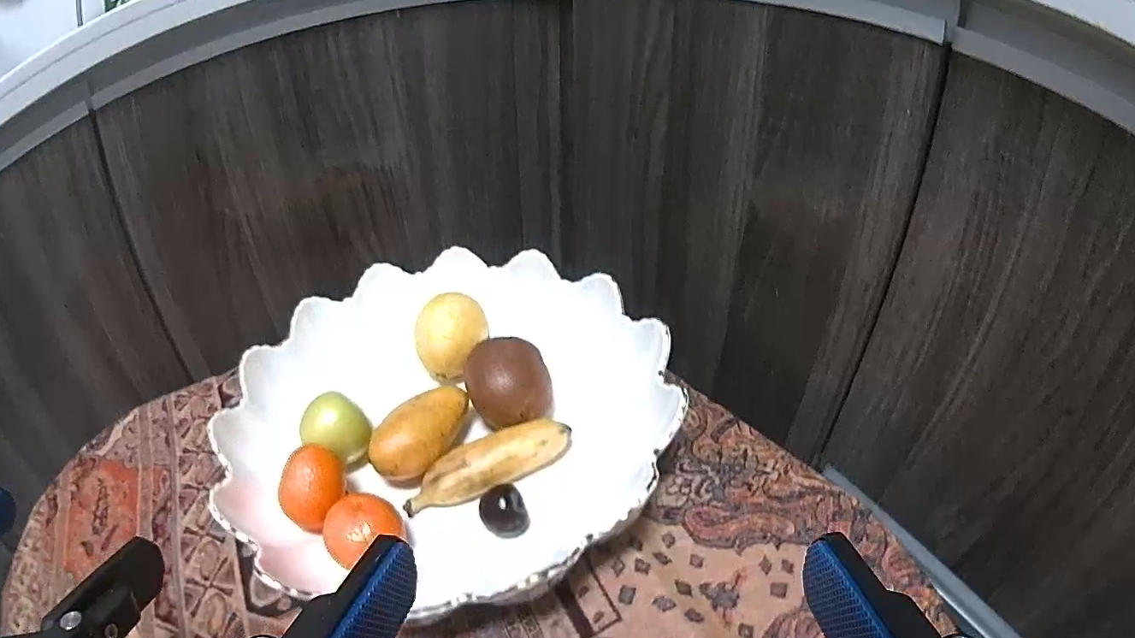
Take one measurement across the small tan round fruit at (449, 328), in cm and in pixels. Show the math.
Physical size ≈ 5.7 cm
Edges: (425, 367), (470, 298)
Size in the image = sqrt((470 - 425)^2 + (367 - 298)^2) = 82 px
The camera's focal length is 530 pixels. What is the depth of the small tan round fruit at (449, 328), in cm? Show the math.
Distance from the camera = focal length * physical size / size in the image = 530 * 5.7 / 82 = 36.8 cm
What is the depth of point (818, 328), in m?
0.340
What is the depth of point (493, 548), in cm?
27.4
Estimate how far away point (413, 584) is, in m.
0.110
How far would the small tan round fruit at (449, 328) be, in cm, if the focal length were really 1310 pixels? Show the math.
Distance from the camera = focal length * physical size / size in the image = 1310 * 5.7 / 82 = 91.1 cm
